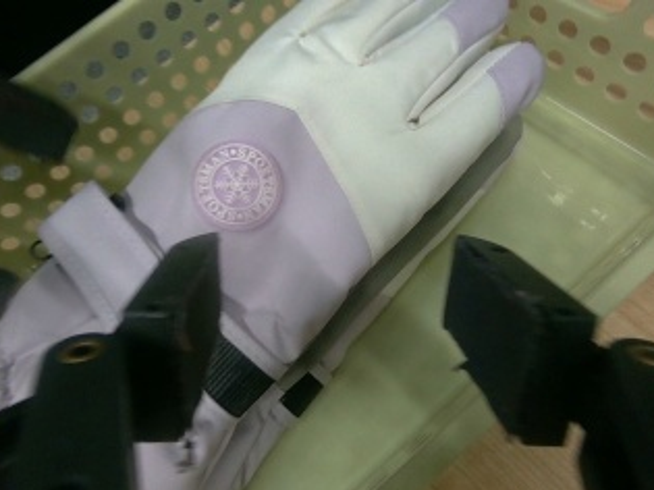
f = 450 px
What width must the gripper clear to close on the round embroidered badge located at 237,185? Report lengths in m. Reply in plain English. My estimate is 0.028 metres.
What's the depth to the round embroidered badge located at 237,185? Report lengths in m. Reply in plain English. 0.138 metres, roughly.
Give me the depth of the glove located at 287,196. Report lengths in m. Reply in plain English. 0.138 metres, roughly.
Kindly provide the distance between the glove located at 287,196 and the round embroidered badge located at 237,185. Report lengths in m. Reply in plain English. Looks like 0.016 metres.
